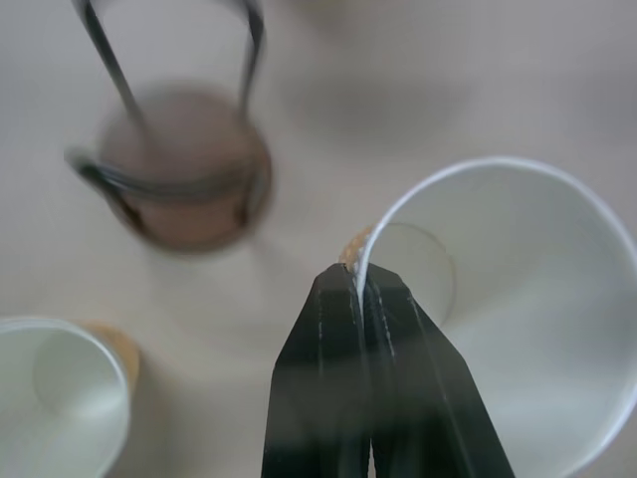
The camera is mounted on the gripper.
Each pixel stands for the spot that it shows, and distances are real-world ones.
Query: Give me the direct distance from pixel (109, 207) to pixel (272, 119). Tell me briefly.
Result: Close to 0.119m.
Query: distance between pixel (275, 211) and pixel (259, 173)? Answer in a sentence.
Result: The distance is about 0.028m.
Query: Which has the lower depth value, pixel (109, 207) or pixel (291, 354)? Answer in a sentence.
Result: That would be pixel (291, 354).
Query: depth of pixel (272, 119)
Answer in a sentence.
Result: It's 0.271m away.
